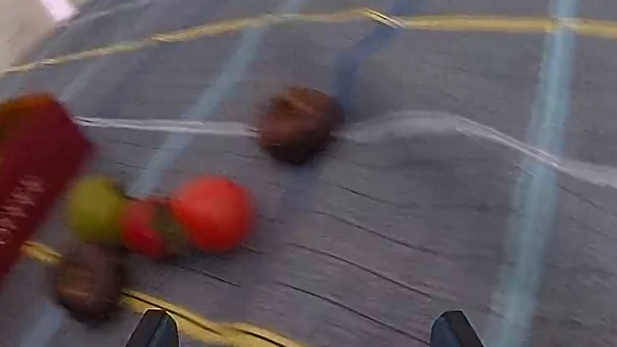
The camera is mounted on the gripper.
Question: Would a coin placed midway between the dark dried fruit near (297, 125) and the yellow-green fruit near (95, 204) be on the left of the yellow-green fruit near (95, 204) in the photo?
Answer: no

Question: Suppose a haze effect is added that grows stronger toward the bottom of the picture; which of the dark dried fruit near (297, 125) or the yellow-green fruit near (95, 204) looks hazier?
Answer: the yellow-green fruit

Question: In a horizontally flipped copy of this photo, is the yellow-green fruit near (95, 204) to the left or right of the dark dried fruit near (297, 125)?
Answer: right

